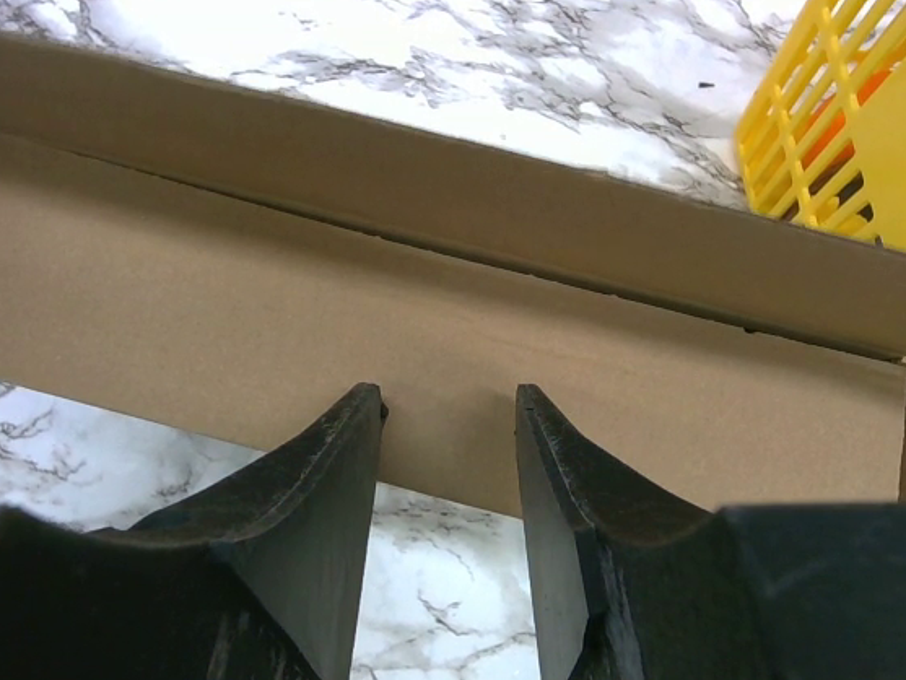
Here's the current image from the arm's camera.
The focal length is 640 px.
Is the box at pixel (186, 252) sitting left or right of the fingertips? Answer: left
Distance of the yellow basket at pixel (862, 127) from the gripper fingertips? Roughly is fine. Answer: 224 mm
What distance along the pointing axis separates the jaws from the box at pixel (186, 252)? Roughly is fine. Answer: 34 mm
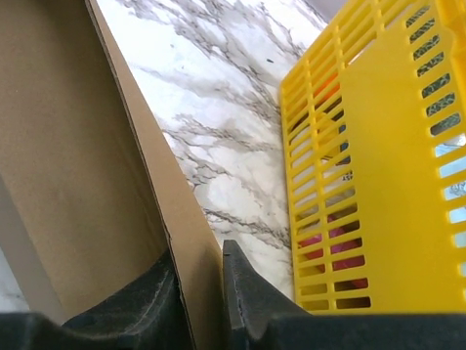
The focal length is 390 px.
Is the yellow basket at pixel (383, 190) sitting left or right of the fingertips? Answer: right
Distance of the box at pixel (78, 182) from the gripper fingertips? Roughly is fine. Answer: 58 mm
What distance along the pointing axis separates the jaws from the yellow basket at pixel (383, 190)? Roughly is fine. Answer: 114 mm
